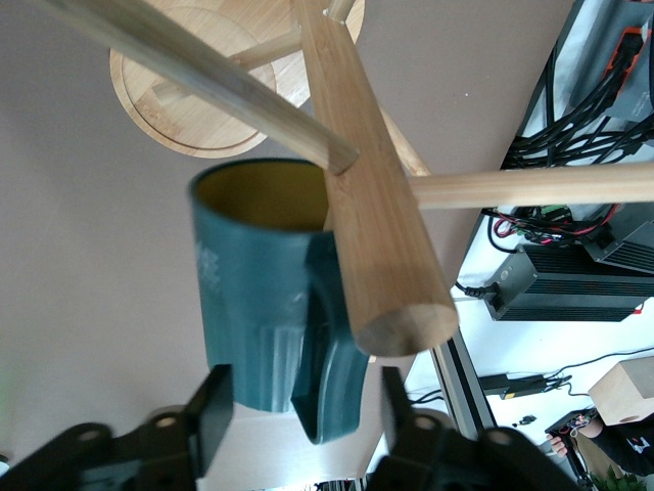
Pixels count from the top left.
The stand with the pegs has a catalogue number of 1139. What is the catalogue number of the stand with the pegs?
Its catalogue number is 1139.

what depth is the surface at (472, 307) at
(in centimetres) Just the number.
66.9

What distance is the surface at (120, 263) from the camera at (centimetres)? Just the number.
47.8

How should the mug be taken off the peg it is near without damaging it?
Grip it gently but firmly and ease it clear of the pegs without knocking it against them.

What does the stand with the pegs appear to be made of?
Light-coloured wood

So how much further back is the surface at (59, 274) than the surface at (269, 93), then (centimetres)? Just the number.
39.4

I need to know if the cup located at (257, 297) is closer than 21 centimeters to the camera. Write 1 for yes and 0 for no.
1

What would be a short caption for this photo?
Robot gripper near a mug rack

